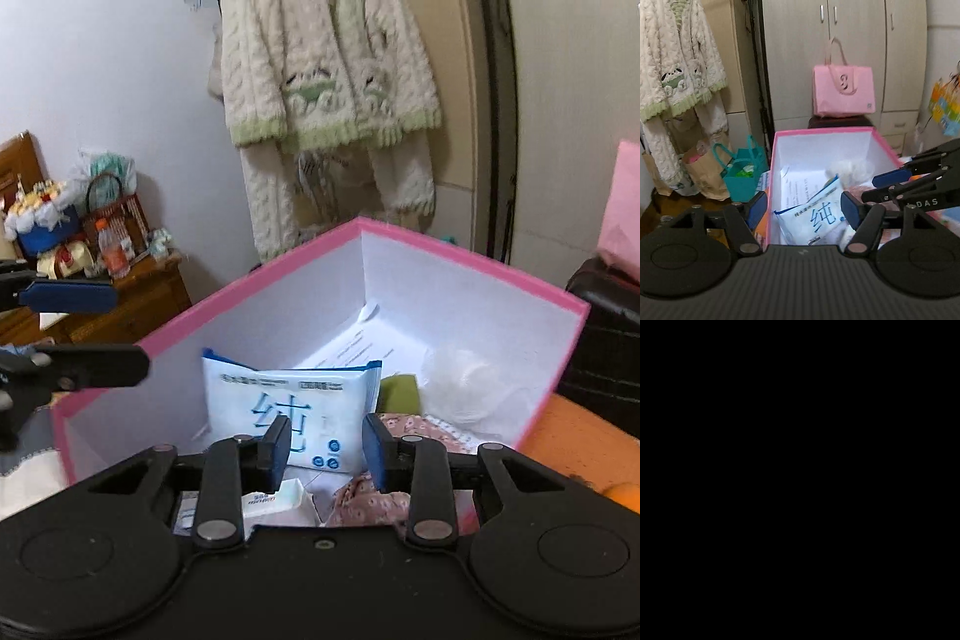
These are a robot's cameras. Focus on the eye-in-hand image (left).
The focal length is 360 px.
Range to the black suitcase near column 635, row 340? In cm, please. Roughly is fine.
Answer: 51
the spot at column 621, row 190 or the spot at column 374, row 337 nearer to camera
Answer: spot at column 374, row 337
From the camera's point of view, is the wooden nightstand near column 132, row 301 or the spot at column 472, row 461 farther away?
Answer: wooden nightstand near column 132, row 301
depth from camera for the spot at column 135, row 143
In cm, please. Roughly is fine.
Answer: 108
